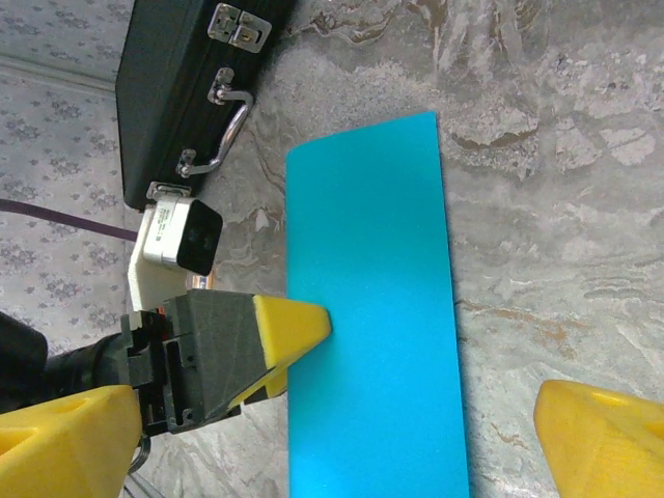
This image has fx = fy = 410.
Q: Lateral shift needed to align the end effector with the black case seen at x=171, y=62? A rough figure will do.
A: 13 cm left
Q: Does the TCP fall short of the black case after 62 cm along its heading? Answer yes or no.
A: no
Q: Using the camera on my hand, how far up or down is the black case from where I point? A rough figure will do.
A: 7 cm up
